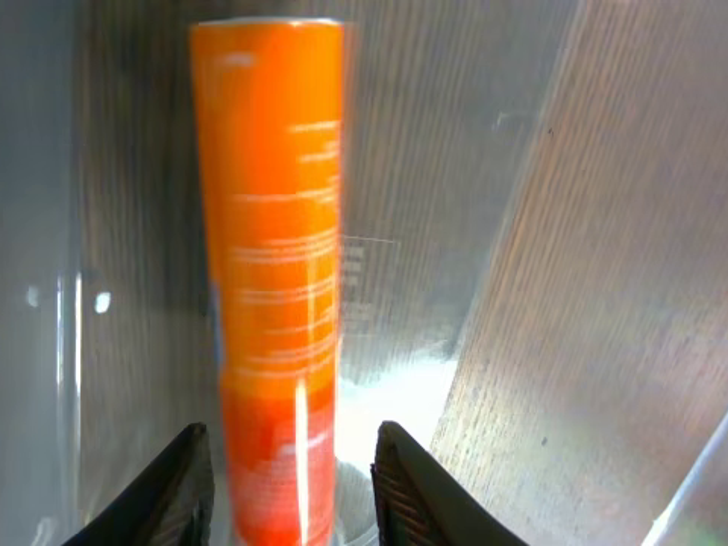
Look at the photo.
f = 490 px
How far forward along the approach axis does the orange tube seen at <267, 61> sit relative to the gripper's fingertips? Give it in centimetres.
1.9
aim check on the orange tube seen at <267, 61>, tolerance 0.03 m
Nope.
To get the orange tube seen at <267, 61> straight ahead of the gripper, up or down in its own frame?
up
